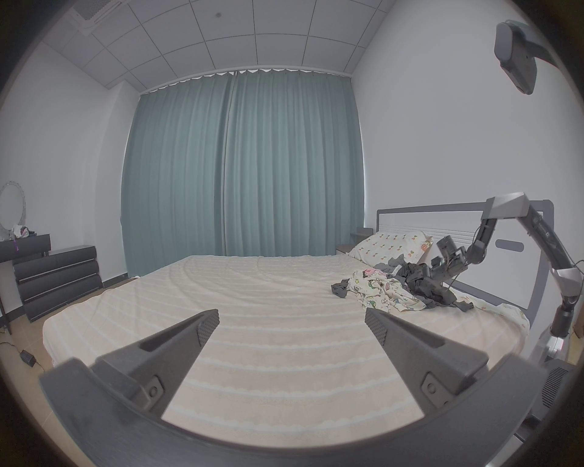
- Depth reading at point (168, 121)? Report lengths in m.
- 1.52 m
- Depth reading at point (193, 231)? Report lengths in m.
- 1.68 m
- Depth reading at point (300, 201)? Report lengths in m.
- 1.77 m
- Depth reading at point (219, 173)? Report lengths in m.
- 1.65 m
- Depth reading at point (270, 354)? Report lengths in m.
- 0.36 m
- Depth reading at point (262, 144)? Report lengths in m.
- 1.68 m
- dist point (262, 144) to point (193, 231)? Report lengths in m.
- 1.29 m
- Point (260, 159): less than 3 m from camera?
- Yep
